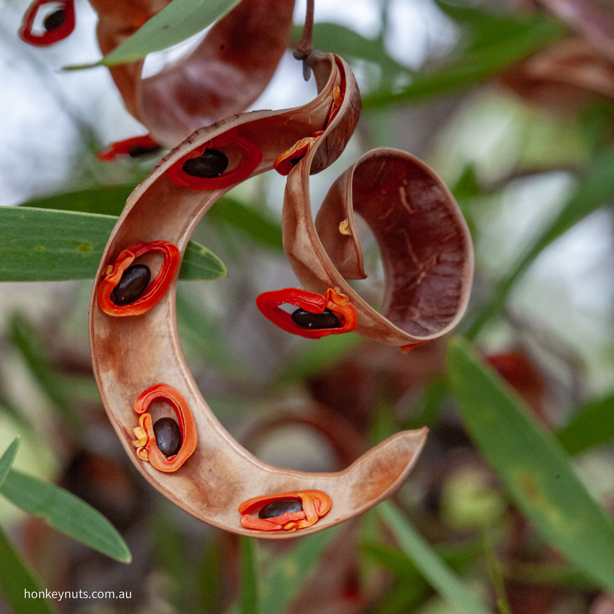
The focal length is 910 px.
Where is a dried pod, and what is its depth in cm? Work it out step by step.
Pixel: (159, 336)
Edge pixels: (222, 122), (233, 531)
Span in the image = √((233 - 222)² + (531 - 122)²) = 409 px
Physical span ≈ 4.5 cm
Distance = focal length · physical span / span in the image = 910 · 4.5 / 409 = 10.0 cm
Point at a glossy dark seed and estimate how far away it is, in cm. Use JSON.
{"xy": [315, 319], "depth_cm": 9.5}
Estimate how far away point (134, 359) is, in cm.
10.1
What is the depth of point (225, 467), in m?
0.100
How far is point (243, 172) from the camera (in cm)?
10.3
